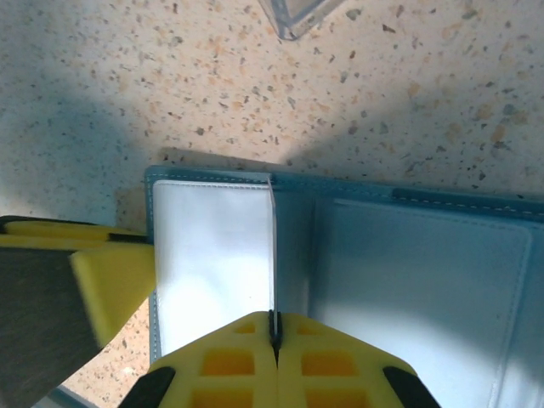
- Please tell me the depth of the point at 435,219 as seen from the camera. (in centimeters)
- 10.2 cm or so.
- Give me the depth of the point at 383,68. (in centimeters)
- About 10.1 cm from the camera.
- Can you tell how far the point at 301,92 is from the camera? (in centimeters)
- Looks like 11.4 cm.
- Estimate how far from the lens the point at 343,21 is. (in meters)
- That's 0.103 m.
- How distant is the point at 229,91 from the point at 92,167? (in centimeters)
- Estimated: 9.4 cm.
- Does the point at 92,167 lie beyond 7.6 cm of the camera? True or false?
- true
